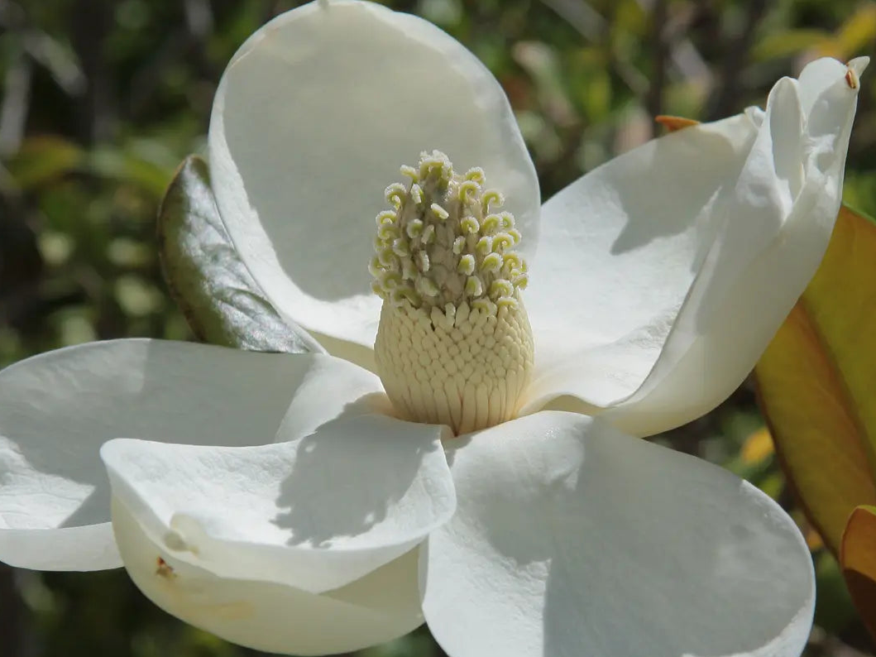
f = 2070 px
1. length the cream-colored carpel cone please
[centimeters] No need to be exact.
6 cm
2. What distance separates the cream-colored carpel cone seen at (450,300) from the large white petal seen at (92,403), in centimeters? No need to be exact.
8 cm
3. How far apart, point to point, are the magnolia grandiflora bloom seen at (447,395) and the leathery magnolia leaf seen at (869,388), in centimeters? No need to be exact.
9 cm
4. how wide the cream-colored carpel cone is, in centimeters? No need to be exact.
3 cm
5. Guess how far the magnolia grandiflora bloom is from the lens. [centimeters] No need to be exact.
46 cm
